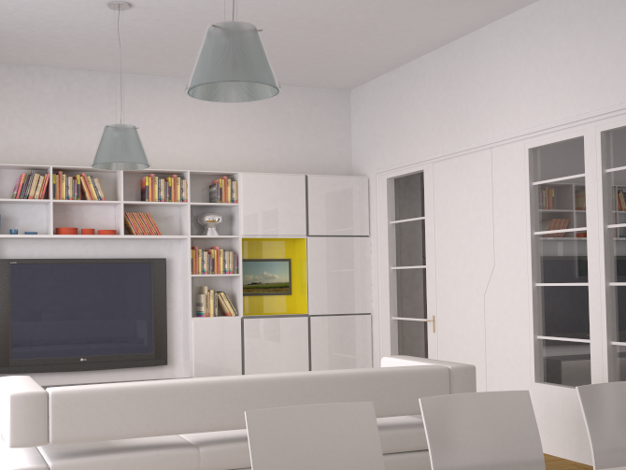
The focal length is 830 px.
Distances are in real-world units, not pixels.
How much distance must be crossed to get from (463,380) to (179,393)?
5.56ft

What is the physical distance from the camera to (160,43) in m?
7.36

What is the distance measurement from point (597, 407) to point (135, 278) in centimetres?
559

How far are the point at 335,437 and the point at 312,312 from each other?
5845 mm

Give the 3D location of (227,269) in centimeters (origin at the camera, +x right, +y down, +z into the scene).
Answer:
(-86, 35, 832)

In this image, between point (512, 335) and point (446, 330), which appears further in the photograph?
point (446, 330)

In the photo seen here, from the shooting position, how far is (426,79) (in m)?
8.04

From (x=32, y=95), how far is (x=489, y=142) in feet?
14.2

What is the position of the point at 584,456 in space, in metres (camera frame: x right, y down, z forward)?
(1.96, 1.60, 6.12)

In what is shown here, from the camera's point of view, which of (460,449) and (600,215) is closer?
(460,449)

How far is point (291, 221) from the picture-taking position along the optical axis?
28.2ft

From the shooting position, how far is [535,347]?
663 cm

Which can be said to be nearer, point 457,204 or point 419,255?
point 457,204

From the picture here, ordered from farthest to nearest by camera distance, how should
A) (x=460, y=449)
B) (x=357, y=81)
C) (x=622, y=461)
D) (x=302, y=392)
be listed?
(x=357, y=81), (x=302, y=392), (x=622, y=461), (x=460, y=449)

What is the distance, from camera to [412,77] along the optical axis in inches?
325

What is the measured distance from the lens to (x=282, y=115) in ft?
29.7

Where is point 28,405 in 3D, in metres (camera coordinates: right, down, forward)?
(-1.34, 0.80, 3.79)

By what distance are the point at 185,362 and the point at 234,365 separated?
0.50 metres

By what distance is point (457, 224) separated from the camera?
7.56m

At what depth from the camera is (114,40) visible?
722 centimetres

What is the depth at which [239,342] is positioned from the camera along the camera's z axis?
8.27 m

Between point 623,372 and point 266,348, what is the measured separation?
364 cm

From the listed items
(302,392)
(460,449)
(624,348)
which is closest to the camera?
(460,449)
